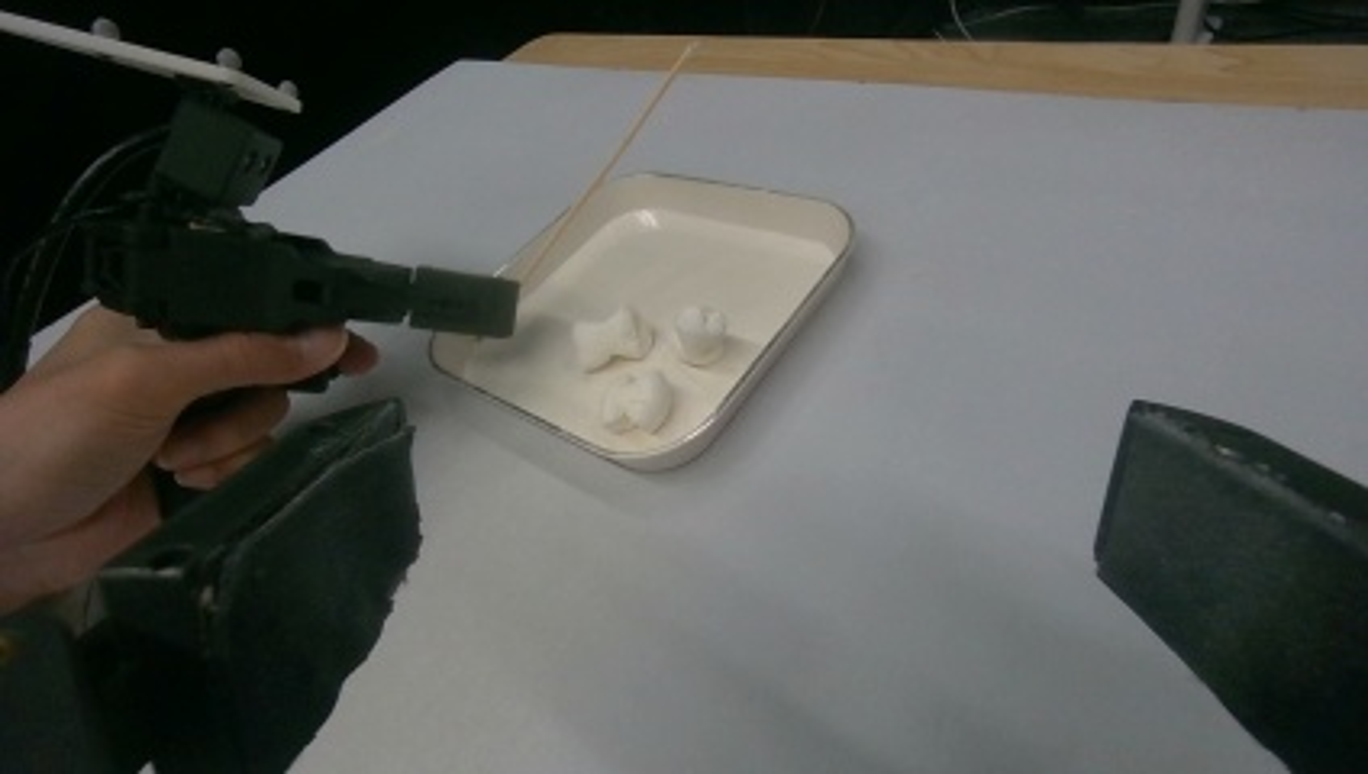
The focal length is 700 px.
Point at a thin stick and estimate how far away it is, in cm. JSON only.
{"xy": [550, 246], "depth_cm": 34.6}
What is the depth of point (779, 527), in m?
0.220
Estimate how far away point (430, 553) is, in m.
0.250
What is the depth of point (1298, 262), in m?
0.236
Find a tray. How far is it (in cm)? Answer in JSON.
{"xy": [675, 243], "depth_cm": 33.9}
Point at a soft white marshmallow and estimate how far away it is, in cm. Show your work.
Position in the image: (640, 398)
Edge pixels: (600, 404), (674, 398)
Apparent size = sqrt((674 - 600)^2 + (404 - 398)^2) = 74 px
Actual size: about 2.7 cm
Distance from the camera = focal length * actual size / apparent size = 700 * 2.7 / 74 = 25.5 cm
